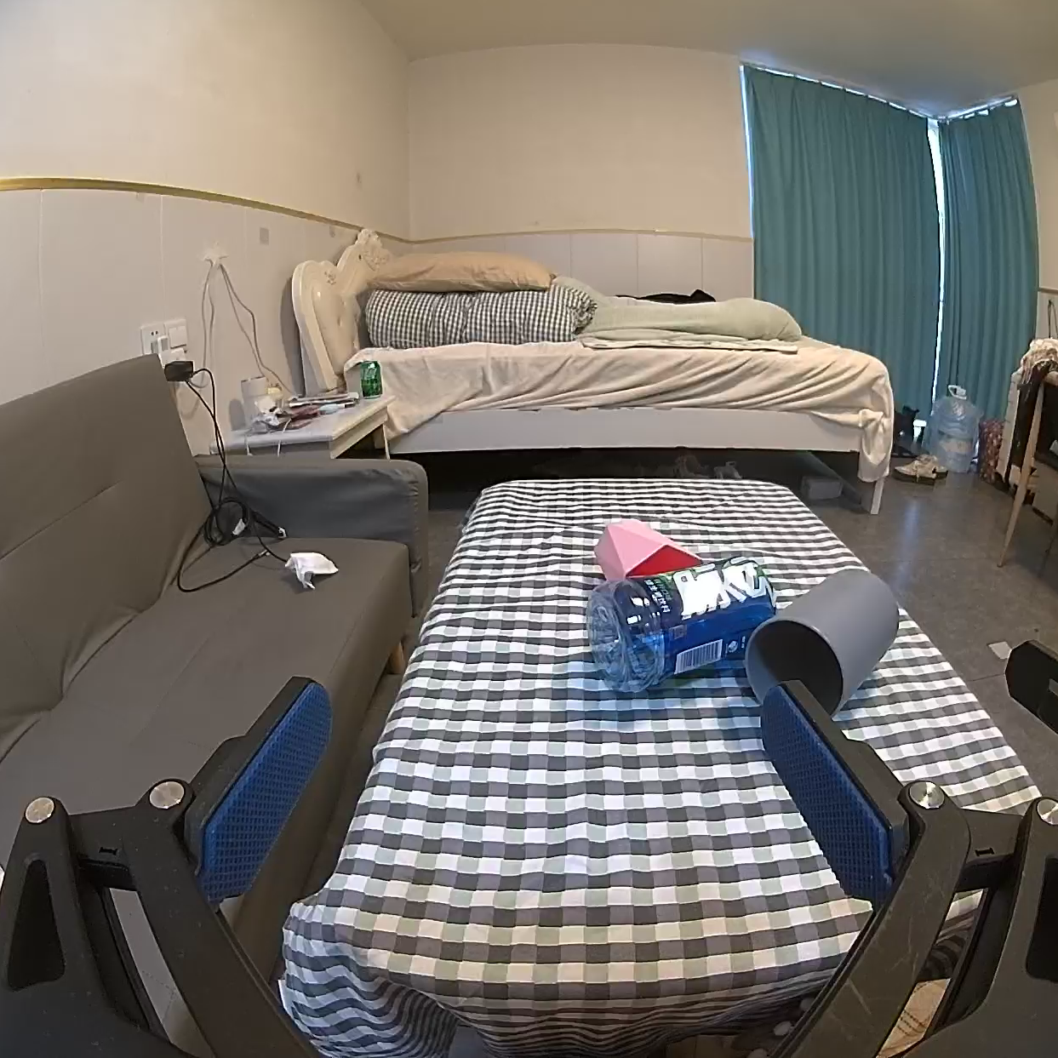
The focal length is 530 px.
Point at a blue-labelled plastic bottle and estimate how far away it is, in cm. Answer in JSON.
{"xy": [651, 629], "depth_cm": 29.0}
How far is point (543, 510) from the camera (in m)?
0.585
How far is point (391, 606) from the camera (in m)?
0.904
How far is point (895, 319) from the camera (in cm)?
284.0
